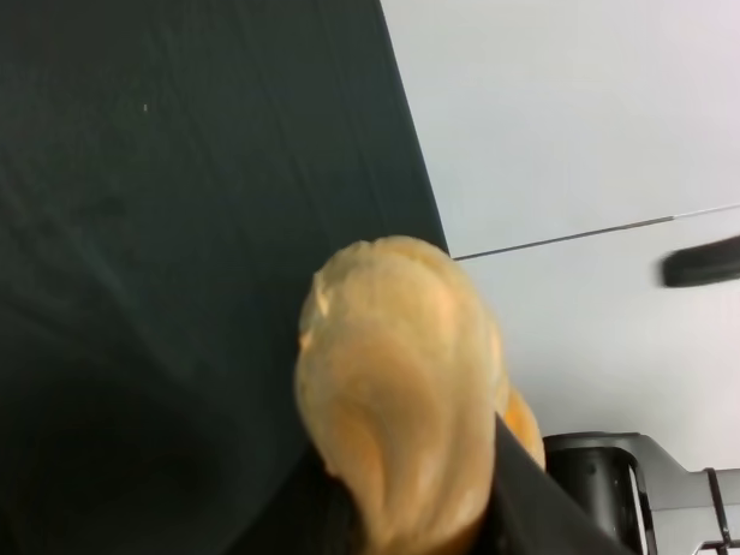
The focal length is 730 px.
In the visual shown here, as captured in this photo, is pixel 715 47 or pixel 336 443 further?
pixel 715 47

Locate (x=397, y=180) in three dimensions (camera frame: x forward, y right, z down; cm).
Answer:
(52.5, 2.0, -7.0)

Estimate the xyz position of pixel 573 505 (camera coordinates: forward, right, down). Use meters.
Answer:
(0.095, 0.027, 0.030)

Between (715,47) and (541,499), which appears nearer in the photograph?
(541,499)

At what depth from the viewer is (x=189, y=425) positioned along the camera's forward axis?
29.6cm

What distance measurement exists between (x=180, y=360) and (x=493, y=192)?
0.394 m

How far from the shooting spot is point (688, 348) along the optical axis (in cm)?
62.8

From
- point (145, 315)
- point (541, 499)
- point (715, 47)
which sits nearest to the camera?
point (541, 499)

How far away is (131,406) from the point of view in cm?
26.9

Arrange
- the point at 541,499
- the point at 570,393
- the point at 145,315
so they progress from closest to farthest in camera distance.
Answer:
1. the point at 541,499
2. the point at 145,315
3. the point at 570,393

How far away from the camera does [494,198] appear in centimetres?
62.9

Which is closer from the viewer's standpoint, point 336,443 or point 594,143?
point 336,443

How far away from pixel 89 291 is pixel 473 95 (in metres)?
0.415

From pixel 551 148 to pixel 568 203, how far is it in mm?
49

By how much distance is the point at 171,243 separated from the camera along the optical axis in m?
0.297

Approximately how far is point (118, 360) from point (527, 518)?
20.6cm

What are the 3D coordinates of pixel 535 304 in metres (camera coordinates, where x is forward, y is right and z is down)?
(0.657, 0.149, 0.024)

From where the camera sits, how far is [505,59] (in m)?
0.577

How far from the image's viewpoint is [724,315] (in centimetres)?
60.4

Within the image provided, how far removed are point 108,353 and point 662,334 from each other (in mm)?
505

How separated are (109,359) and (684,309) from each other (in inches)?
19.71

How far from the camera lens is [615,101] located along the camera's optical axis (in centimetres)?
56.3

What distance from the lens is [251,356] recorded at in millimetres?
339
